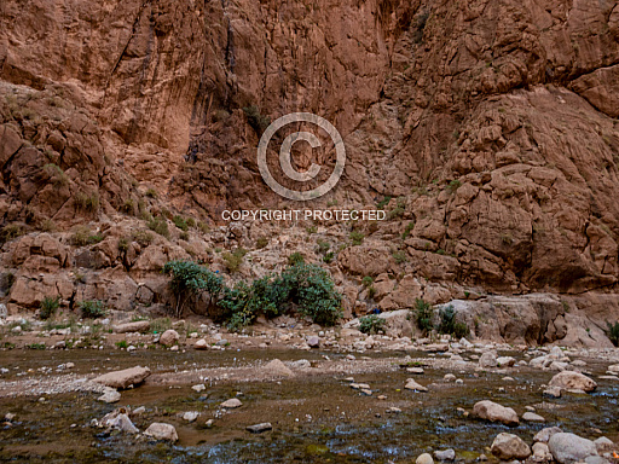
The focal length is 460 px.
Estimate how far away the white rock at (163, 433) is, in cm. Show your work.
Edge pixels: (144, 430), (177, 435)
Real size ~ 28.7 cm
Apparent size = sqrt((177 - 144)**2 + (435 - 430)**2) = 33 px
Depth = focal length * real size / apparent size = 460 * 28.7 / 33 = 400.1 cm
